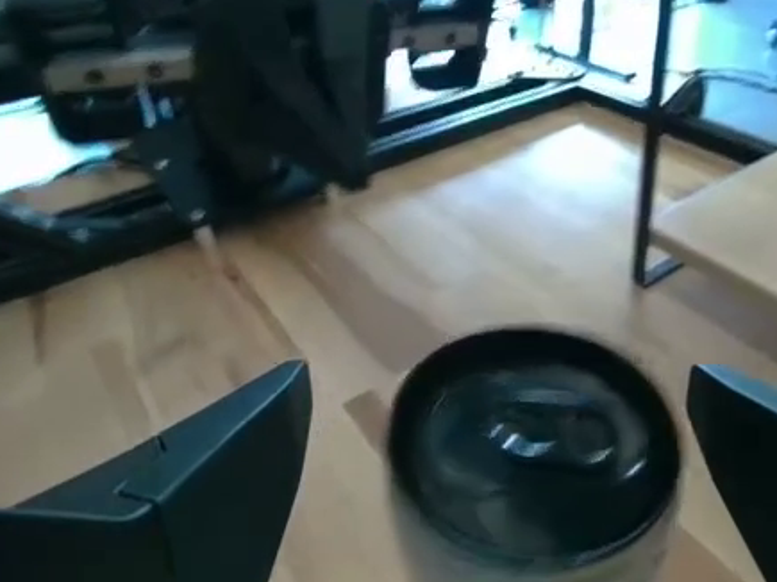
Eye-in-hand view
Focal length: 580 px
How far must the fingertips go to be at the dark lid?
1.1 centimeters.

